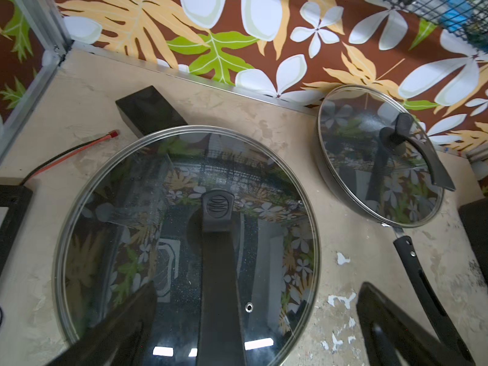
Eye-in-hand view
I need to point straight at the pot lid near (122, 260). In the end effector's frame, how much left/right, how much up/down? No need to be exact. left 0.15 m / down 0.09 m
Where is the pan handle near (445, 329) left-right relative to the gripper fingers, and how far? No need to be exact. right 0.25 m
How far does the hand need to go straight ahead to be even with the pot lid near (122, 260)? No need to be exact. about 0.10 m
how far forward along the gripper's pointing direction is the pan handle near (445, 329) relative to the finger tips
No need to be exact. about 0.10 m
